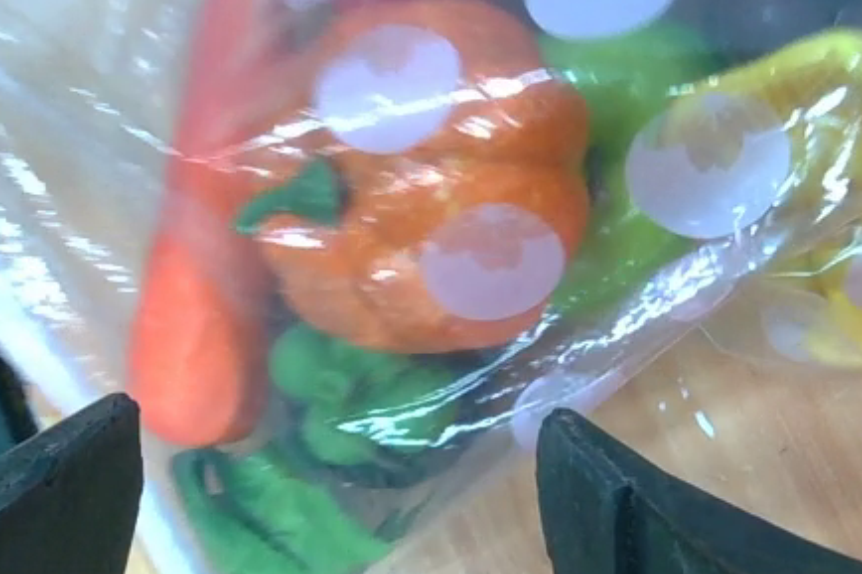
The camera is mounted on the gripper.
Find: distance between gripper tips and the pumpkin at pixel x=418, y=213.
about 1.6 inches
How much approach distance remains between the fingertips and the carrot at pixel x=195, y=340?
about 2.7 inches
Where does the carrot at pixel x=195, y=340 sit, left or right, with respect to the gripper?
left
